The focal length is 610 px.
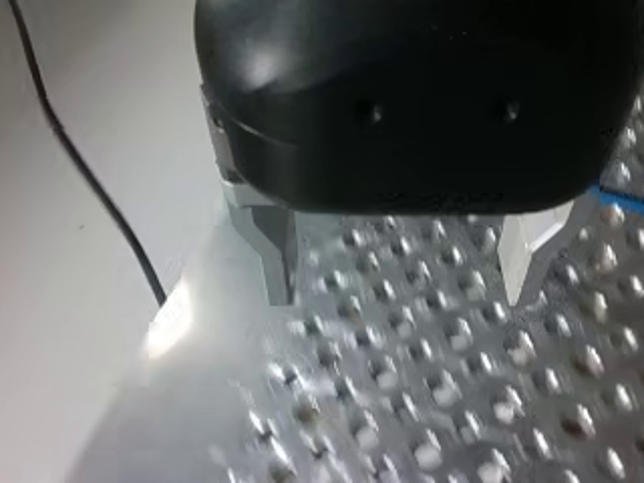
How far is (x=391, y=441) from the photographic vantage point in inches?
7.34

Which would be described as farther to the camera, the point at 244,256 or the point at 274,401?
the point at 244,256

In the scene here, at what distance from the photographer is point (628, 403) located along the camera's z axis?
175 mm

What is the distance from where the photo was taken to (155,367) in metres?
0.226

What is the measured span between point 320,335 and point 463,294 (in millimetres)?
52

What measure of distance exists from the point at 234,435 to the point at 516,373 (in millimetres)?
93

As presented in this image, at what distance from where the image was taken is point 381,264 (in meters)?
0.229

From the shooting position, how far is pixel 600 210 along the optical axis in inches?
8.63

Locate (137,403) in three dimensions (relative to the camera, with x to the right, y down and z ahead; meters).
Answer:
(-0.065, 0.057, 0.218)

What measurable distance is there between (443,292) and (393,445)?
57 mm

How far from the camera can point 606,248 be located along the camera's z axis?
0.682ft

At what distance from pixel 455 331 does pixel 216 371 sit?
0.085m

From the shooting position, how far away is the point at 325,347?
8.39 inches

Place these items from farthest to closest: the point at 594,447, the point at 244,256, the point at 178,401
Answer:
the point at 244,256, the point at 178,401, the point at 594,447

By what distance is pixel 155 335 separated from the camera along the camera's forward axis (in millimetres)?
235

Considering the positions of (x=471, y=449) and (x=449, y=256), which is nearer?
(x=471, y=449)

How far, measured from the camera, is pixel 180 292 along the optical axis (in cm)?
24.6

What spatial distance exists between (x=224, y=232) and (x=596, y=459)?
16.4cm

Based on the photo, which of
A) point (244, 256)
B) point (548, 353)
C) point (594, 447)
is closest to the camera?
point (594, 447)

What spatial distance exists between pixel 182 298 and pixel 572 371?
14.6 cm

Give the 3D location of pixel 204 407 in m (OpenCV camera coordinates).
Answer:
(-0.040, 0.057, 0.210)

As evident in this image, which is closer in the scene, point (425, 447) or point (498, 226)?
point (425, 447)

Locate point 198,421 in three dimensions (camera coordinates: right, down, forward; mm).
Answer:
(-42, 61, 208)
